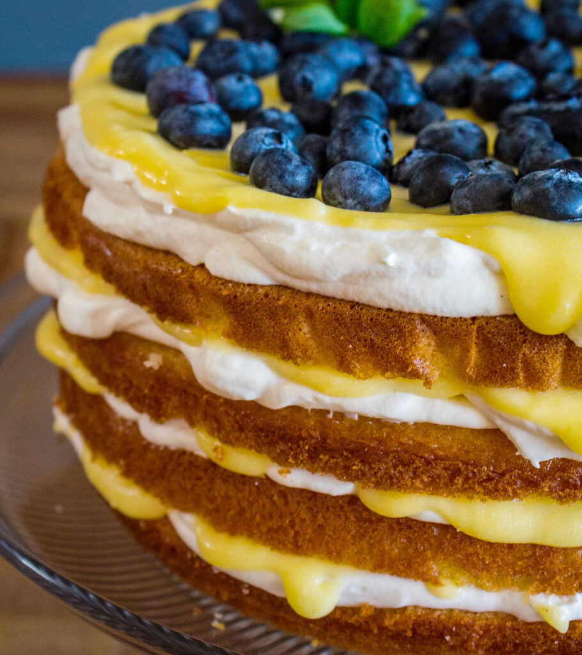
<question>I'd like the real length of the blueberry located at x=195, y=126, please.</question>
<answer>Roughly 0.6 in at its longest.</answer>
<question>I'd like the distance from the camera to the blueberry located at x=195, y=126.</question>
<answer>I'd say 10.9 in.</answer>
